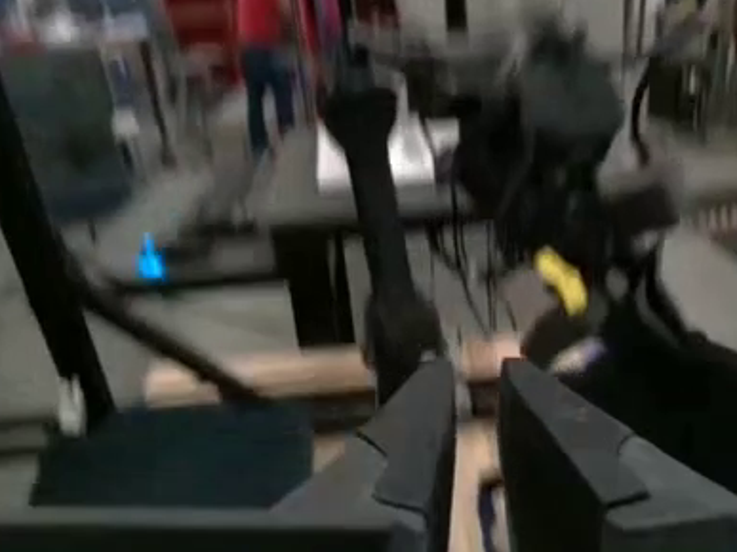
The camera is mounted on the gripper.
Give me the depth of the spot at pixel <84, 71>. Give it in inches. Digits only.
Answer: 124.6
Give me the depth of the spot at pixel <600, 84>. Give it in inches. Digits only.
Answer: 12.9
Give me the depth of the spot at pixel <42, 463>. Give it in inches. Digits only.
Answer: 27.9
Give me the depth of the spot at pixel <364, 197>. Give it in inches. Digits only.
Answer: 26.4
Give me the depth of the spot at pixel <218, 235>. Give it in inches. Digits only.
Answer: 48.4
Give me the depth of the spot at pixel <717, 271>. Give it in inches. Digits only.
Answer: 111.4
